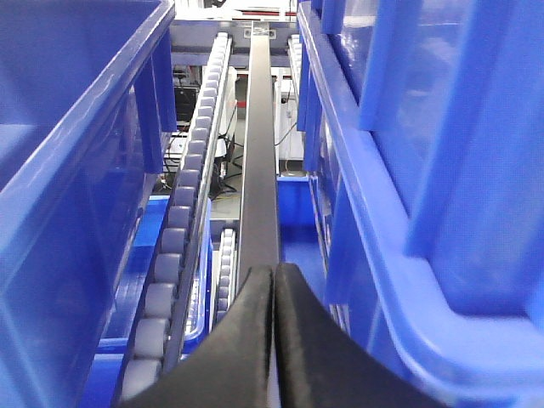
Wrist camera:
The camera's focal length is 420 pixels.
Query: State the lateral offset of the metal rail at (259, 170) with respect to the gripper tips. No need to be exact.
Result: 1 cm to the left
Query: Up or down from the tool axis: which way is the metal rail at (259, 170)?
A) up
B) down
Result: B
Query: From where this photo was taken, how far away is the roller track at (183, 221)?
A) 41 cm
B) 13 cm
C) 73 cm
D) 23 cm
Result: A
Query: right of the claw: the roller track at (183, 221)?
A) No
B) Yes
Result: A
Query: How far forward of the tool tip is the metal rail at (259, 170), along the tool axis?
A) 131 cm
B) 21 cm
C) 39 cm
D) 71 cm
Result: C
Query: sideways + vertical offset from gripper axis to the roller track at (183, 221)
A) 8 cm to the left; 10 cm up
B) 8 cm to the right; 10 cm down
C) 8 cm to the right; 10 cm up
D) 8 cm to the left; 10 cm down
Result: D
